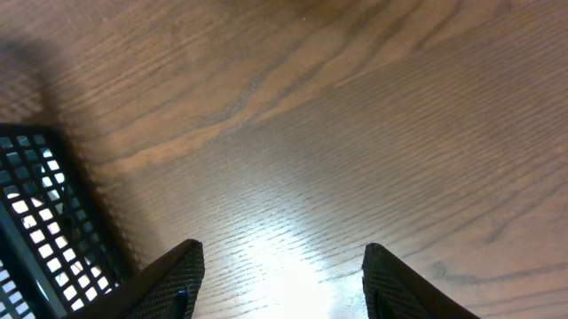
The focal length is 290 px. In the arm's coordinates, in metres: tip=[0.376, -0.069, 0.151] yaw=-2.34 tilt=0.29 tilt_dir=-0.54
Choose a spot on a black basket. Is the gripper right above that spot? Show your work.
Black basket: at (56, 234)
Spot straight below the gripper: (294, 170)
Error right in the image ~ -0.183 m
Error up in the image ~ -0.045 m
Image right, in the arm's axes = (cos(yaw), sin(yaw)) = (cos(-2.34), sin(-2.34)) = (-0.696, -0.718)
Image up, in the arm's axes = (-sin(yaw), cos(yaw)) = (0.718, -0.696)
Move = error right * image right + error up * image up = -0.183 * (-0.696, -0.718) + (-0.045) * (0.718, -0.696) = (0.095, 0.163) m
New position = tip + move = (0.376, -0.069) + (0.095, 0.163) = (0.471, 0.094) m
Length of the move = sqrt(0.095**2 + 0.163**2) = 0.189 m
Lined up (within 0.02 m)? 0.189 >= 0.02, so no
